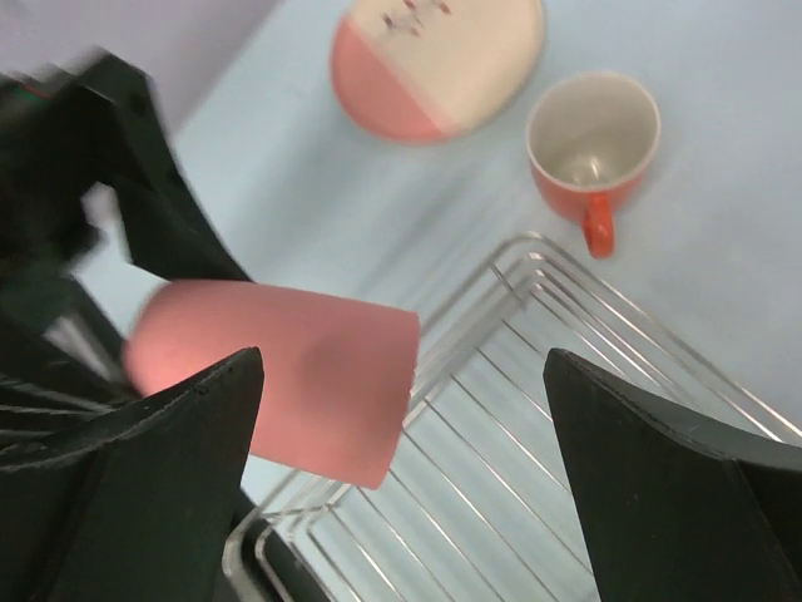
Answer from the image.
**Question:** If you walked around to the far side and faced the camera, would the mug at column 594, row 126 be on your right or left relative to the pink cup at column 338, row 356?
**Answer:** Left.

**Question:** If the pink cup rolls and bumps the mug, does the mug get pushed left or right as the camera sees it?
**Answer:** Right.

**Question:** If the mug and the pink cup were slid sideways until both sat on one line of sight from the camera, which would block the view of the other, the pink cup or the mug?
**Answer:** The pink cup.

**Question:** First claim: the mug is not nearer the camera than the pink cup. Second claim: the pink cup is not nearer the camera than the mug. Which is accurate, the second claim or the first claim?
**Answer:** The first claim.

